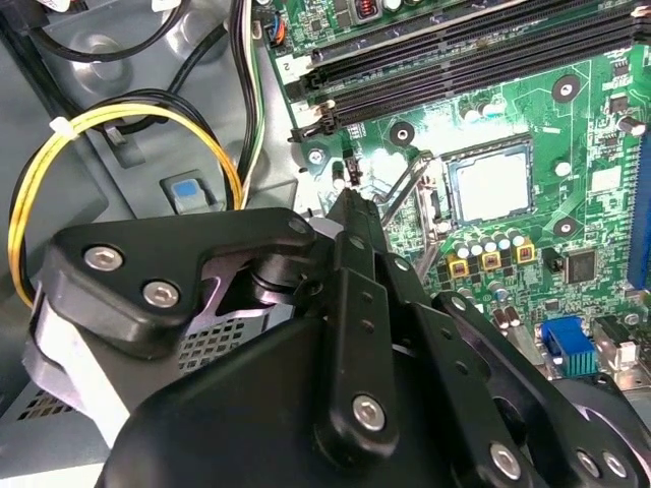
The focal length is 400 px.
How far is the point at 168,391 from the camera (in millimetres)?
61

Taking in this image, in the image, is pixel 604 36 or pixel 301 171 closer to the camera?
pixel 604 36

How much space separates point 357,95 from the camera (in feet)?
0.60

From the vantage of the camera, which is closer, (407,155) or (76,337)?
(76,337)

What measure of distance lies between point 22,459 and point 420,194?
0.19 meters

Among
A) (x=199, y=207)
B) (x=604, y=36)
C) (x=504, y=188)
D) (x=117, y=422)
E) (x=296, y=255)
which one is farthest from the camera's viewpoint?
(x=199, y=207)

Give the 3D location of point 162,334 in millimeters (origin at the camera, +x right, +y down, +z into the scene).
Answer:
(-28, 16, 70)

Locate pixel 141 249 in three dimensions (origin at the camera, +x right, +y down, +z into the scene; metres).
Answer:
(-0.037, 0.002, 0.081)

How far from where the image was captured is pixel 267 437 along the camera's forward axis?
0.06m

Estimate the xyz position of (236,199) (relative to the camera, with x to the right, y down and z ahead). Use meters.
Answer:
(-0.043, -0.021, 0.198)

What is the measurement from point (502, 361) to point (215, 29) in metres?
0.18

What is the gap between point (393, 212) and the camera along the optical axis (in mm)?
219

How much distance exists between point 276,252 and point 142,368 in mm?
46

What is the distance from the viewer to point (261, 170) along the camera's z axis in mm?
219

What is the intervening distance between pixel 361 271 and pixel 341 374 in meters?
0.04

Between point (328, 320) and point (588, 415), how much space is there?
0.601 feet

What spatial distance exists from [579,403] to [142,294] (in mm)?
219

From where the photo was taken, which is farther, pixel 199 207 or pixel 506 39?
pixel 199 207

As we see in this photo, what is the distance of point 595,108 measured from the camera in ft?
0.61

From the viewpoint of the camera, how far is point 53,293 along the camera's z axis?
0.07m

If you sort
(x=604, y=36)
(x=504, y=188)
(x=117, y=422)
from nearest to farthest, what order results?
1. (x=117, y=422)
2. (x=604, y=36)
3. (x=504, y=188)

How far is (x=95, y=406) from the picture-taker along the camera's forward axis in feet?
0.22

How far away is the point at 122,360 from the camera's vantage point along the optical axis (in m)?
0.07
